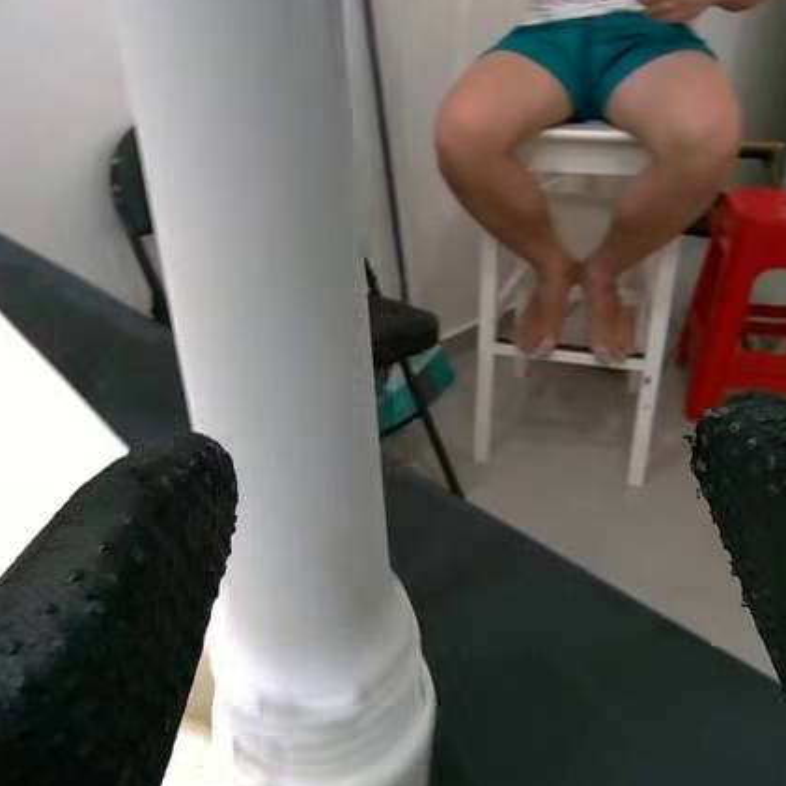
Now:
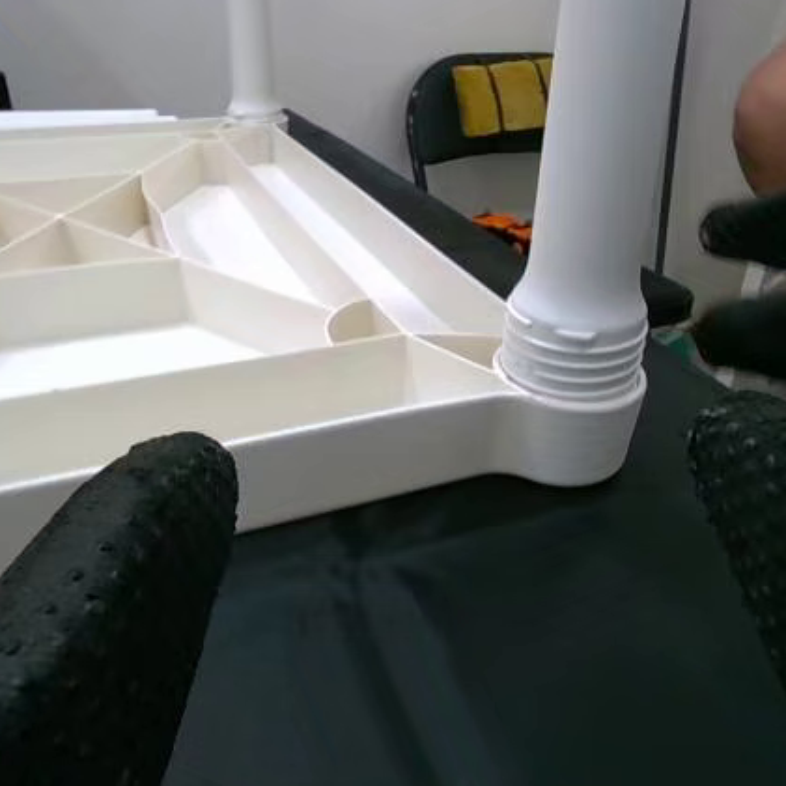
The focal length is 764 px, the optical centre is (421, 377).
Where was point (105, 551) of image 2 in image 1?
on the gripper
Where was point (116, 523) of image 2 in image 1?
on the gripper
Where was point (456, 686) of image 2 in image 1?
out of view
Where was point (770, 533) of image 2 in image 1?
on the gripper
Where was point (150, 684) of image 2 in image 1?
on the gripper
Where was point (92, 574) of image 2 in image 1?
on the gripper
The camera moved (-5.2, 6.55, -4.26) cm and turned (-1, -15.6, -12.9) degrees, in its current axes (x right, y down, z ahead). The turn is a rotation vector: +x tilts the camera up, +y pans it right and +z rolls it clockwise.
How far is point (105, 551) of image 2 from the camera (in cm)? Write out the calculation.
Match in image 1: it moves with the camera, so can't triangulate
Depth: about 6.8 cm
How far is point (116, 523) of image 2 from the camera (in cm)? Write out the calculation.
Match in image 1: it moves with the camera, so can't triangulate
Depth: about 7.2 cm
